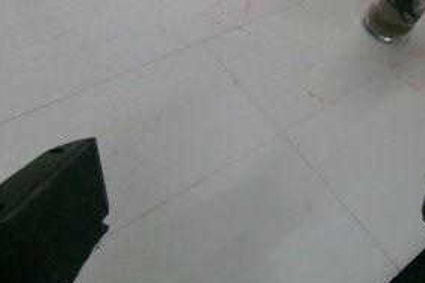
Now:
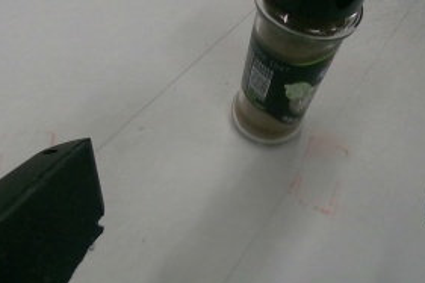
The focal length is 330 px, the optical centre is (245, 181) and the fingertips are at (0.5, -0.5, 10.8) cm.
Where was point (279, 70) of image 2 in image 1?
out of view
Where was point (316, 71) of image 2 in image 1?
out of view
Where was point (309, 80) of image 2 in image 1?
out of view
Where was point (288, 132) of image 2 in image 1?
[402, 32]
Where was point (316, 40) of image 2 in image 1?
out of view
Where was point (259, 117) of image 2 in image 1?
[386, 11]
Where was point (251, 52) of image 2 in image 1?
out of view
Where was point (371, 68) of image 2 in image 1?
out of view
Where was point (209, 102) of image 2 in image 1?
[350, 6]
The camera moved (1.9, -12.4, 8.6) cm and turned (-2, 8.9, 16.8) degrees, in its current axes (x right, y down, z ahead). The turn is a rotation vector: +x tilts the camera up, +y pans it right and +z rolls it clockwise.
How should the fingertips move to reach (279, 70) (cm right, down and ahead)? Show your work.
In image 1: out of view, so can't triangulate
Depth ≈ 13.8 cm
Right of the camera = (x - centre x) · depth / focal length = (279 - 245) · 13.8 / 330 = 1.4 cm
Down from the camera = (y - centre y) · depth / focal length = (70 - 181) · 13.8 / 330 = -4.6 cm
From the fingertips = (right, down, depth) - fingertips = (1.4, -4.6, 13.8) - (0.5, -0.5, 10.8) = (0.9, -4.1, 3.0) cm
Between the fingers? no
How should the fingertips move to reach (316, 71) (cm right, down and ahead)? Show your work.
In image 1: out of view, so can't triangulate
Depth ≈ 14.1 cm
Right of the camera = (x - centre x) · depth / focal length = (316 - 245) · 14.1 / 330 = 3.0 cm
Down from the camera = (y - centre y) · depth / focal length = (71 - 181) · 14.1 / 330 = -4.7 cm
From the fingertips = (right, down, depth) - fingertips = (3.0, -4.7, 14.1) - (0.5, -0.5, 10.8) = (2.5, -4.2, 3.3) cm
Between the fingers? no
